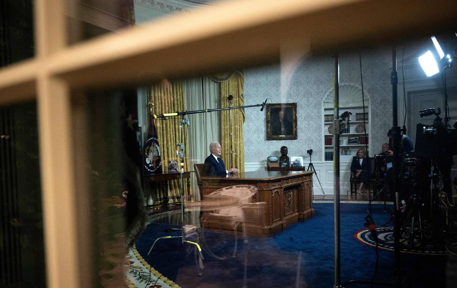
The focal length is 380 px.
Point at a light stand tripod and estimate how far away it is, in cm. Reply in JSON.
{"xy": [182, 168], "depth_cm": 483.9}
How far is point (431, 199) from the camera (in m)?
4.540
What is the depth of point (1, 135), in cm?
212.2
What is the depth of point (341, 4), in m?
1.366
